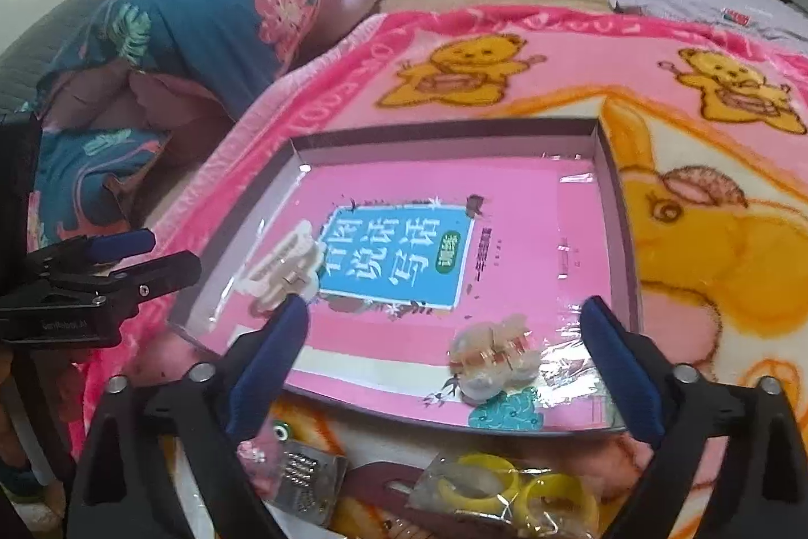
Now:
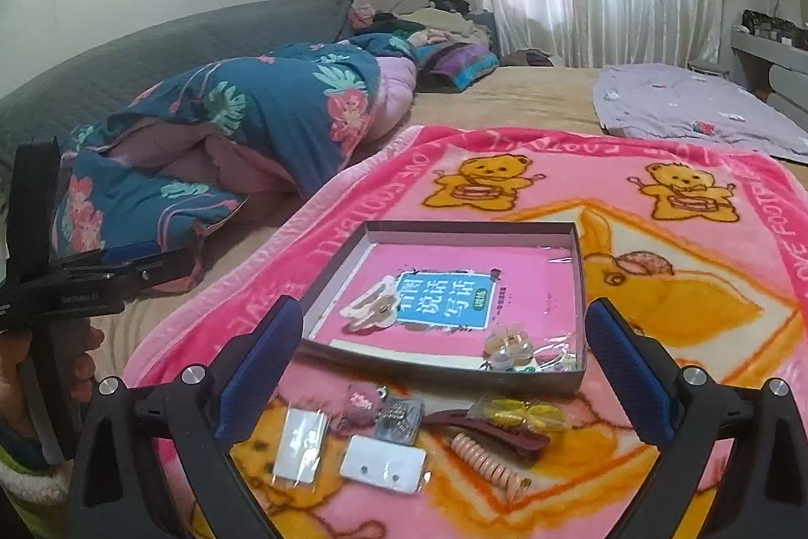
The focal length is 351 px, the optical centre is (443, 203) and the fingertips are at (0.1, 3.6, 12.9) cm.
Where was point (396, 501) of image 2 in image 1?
out of view
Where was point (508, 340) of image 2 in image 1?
[492, 351]
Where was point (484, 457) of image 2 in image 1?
out of view
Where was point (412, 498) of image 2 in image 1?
out of view
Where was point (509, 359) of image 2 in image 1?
[493, 386]
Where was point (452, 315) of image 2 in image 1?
[401, 282]
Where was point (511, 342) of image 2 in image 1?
[497, 357]
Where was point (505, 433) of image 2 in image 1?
[478, 536]
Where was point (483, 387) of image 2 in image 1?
[445, 435]
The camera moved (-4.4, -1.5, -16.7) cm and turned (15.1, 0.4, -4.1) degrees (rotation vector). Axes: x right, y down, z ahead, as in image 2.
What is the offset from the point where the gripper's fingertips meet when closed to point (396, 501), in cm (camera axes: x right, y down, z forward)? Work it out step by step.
Same point in image 1: out of view, so can't triangulate
Depth by eye ≈ 19.3 cm
Right of the camera ≈ -3.5 cm
Down from the camera ≈ 22.6 cm
From the fingertips = (right, down, depth) - fingertips = (-3.5, 22.6, 19.3) - (0.1, 3.6, 12.9) = (-3.6, 19.0, 6.4) cm
Would the fingertips close on that exact spot? no
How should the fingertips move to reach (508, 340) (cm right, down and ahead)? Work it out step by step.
Same point in image 1: (492, 351)
Lens distortion: small
Without the rotation = (492, 351) rotated by (-15.1, -0.4, 4.1) degrees = (481, 480)
Disparity in y = 480 - 340 = 140 px
Pixels from centre = 480 - 203 = 277 px
Depth = (focal length · move down - pixels from centre · move ahead) / disparity = (351 · (-1.5) - 277 · (-16.7)) / 140 = (-526.5 - (-4625.9)) / 140 = 4099.4 / 140 = 29.3 cm
Right of the camera ≈ 5.8 cm
Down from the camera ≈ 12.1 cm
From the fingertips = (right, down, depth) - fingertips = (5.8, 12.1, 29.3) - (0.1, 3.6, 12.9) = (5.7, 8.5, 16.4) cm
Would the fingertips close on that exact spot? no
